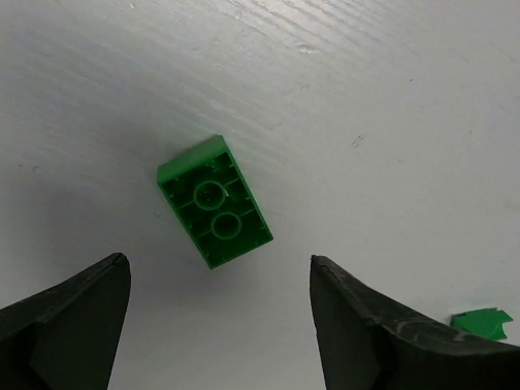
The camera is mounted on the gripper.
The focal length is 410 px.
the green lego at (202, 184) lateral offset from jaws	0.7 cm to the left.
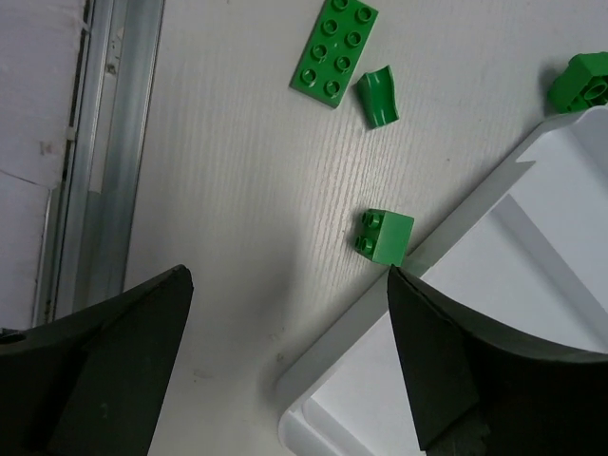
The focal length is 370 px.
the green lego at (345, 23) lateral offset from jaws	3.0 cm to the right.
